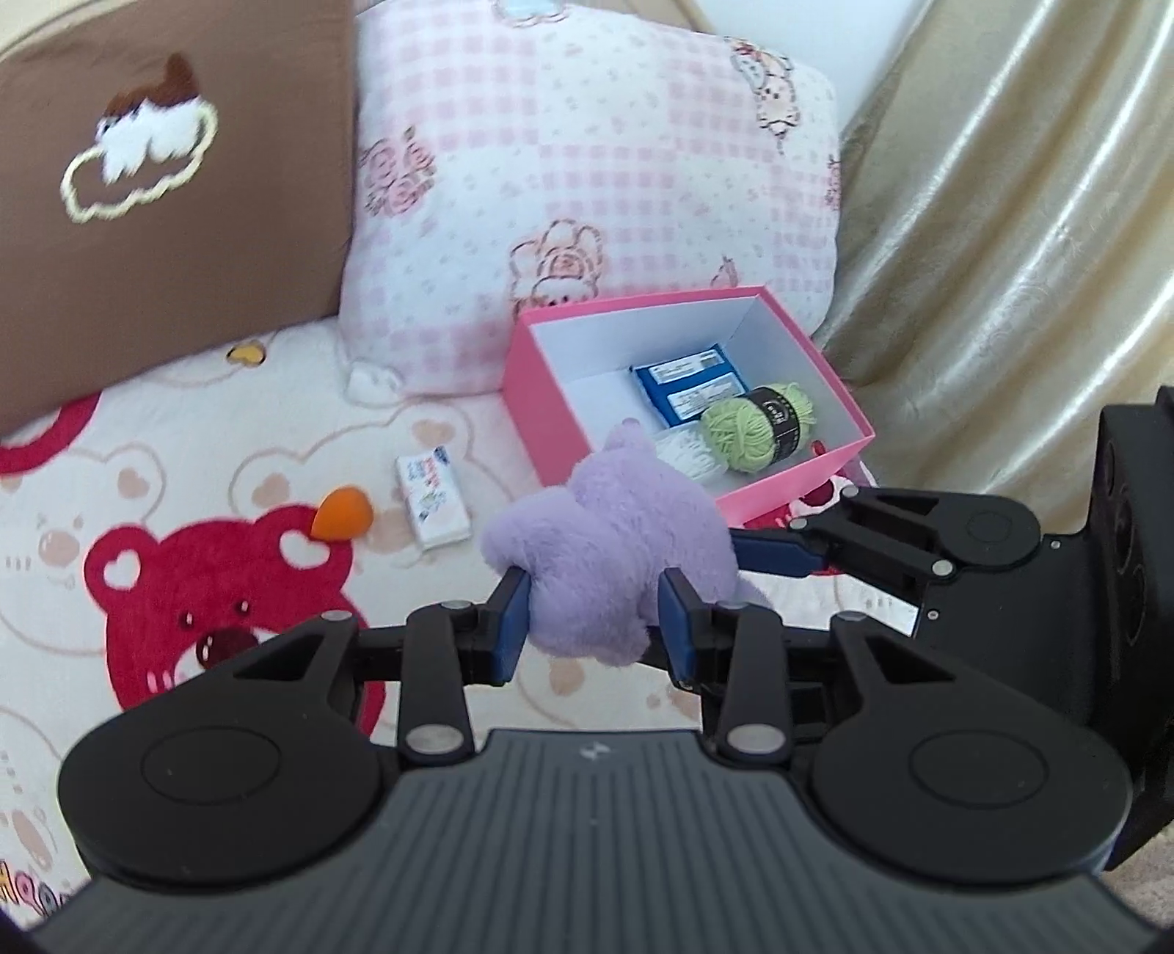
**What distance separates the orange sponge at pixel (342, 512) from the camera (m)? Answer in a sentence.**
The camera is 0.39 meters from the orange sponge at pixel (342, 512).

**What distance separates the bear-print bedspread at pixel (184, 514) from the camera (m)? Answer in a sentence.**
The camera is 0.36 meters from the bear-print bedspread at pixel (184, 514).

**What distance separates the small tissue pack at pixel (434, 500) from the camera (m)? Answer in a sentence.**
The camera is 0.43 meters from the small tissue pack at pixel (434, 500).

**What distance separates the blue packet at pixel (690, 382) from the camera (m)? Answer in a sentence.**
The camera is 0.57 meters from the blue packet at pixel (690, 382).

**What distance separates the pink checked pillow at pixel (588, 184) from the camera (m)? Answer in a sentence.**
The camera is 0.48 meters from the pink checked pillow at pixel (588, 184).

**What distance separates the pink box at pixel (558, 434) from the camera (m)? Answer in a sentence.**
The camera is 0.42 meters from the pink box at pixel (558, 434).

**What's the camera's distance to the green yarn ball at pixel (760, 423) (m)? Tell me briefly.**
0.49 meters.

